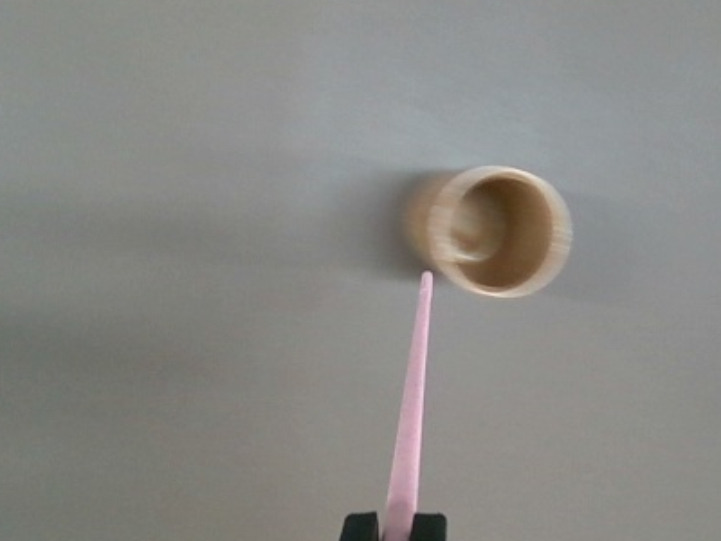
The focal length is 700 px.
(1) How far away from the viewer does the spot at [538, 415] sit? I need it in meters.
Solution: roughly 0.559 m
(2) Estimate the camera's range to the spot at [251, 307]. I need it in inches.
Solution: roughly 21.1 in
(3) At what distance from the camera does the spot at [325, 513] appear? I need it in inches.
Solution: roughly 22.1 in
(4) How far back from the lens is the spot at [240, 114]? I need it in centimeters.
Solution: roughly 51.5 cm
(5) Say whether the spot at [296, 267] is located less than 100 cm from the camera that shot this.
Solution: yep
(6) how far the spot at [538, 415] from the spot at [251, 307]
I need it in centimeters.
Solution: roughly 24.6 cm
